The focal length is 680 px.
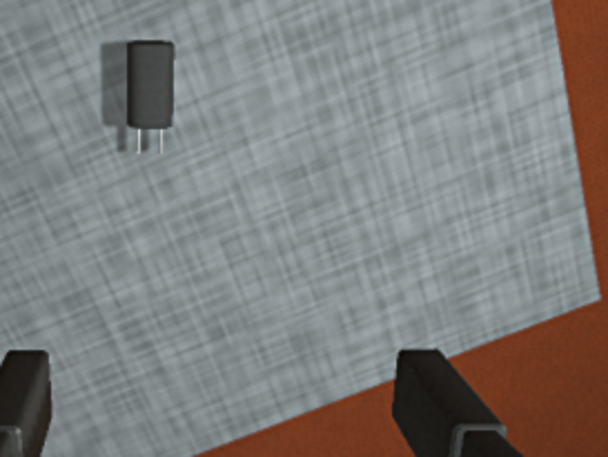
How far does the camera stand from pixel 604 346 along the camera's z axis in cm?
136.7

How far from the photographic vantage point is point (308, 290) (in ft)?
1.491

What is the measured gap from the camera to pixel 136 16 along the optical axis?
362 millimetres

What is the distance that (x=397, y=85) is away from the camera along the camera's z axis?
0.420 m

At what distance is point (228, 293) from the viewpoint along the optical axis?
0.439 meters

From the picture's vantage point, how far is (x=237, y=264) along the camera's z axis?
1.421 feet

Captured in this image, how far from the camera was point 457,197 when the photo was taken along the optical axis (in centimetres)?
45.9
